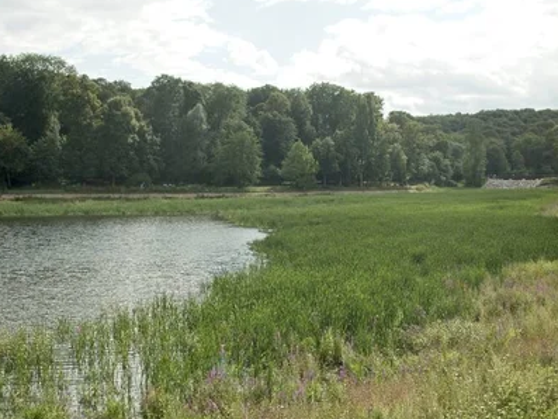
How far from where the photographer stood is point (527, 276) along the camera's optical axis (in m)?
21.8

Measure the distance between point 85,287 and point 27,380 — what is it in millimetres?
11690

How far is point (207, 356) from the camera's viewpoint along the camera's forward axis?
46.0 ft

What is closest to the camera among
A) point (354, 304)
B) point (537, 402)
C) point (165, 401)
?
point (537, 402)

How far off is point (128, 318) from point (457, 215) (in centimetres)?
3486

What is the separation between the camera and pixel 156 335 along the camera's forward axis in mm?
16312

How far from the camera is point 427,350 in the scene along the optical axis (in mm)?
14279

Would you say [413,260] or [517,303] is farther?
[413,260]

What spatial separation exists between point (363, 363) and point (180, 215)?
167 feet

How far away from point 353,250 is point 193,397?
18325 millimetres

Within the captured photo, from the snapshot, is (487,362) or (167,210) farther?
(167,210)

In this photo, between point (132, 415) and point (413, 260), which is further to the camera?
point (413, 260)

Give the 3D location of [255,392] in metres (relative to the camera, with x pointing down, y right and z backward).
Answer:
(3.54, -0.47, -12.07)

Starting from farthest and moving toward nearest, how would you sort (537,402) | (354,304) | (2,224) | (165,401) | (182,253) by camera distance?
(2,224) → (182,253) → (354,304) → (165,401) → (537,402)

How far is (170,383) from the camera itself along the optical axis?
12476 millimetres

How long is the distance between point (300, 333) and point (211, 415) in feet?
17.4

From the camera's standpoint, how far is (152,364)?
1405 centimetres

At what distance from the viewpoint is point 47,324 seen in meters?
18.5

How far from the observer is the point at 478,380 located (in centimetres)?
1044

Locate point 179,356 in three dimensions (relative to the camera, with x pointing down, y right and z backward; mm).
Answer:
(3459, -2358, -14647)

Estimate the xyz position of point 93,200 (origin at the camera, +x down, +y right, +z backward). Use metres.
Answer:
(-1.19, -23.94, -78.95)

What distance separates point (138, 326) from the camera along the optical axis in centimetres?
1728

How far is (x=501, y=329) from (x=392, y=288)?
5.74 m
